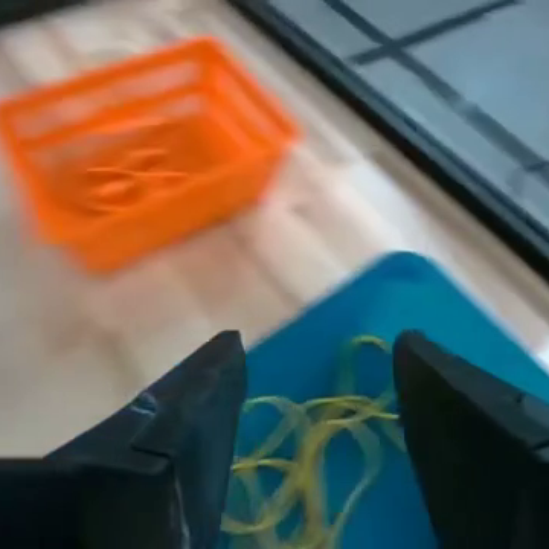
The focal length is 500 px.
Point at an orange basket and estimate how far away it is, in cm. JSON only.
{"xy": [145, 145], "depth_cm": 34.3}
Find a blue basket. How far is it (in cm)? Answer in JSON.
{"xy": [401, 298], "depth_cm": 24.8}
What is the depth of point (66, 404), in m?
0.25
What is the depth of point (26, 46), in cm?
40.0
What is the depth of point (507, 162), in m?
1.56
